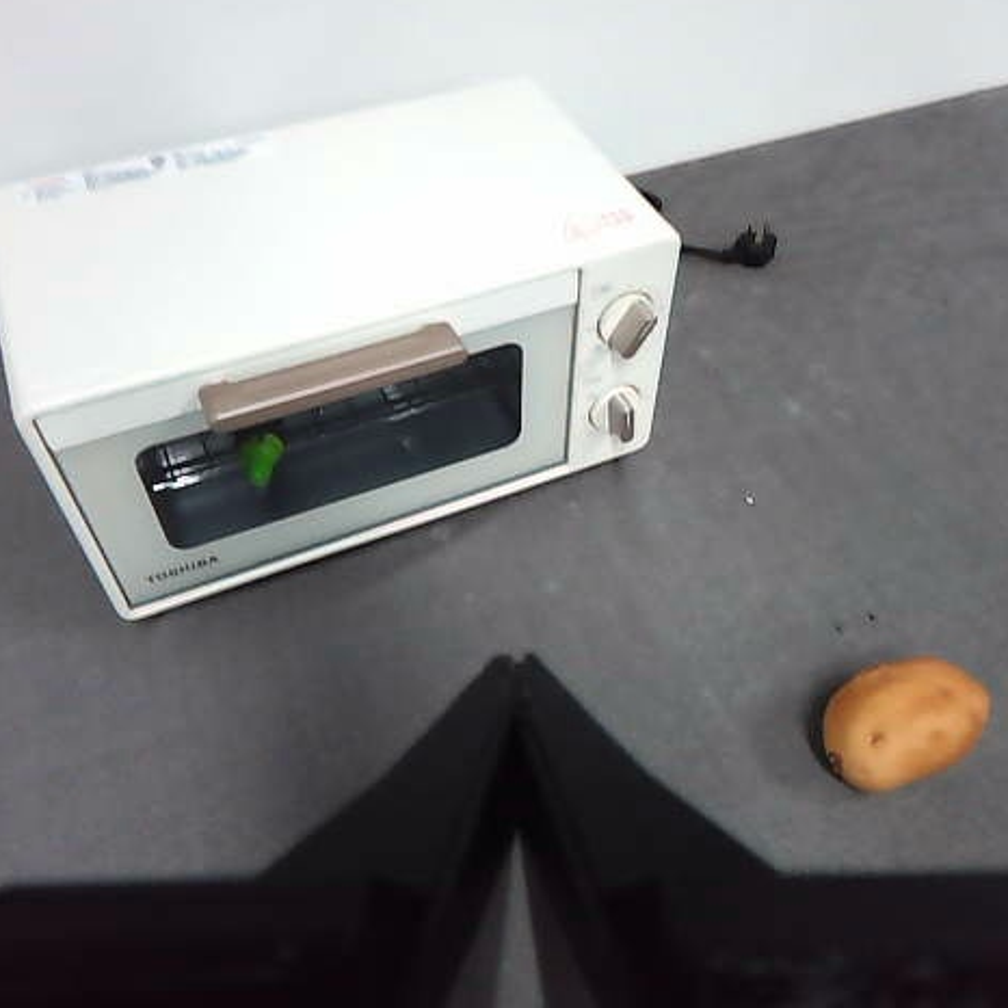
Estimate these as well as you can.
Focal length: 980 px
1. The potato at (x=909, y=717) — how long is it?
About 9.2 centimetres.
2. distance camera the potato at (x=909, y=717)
About 51.9 centimetres.
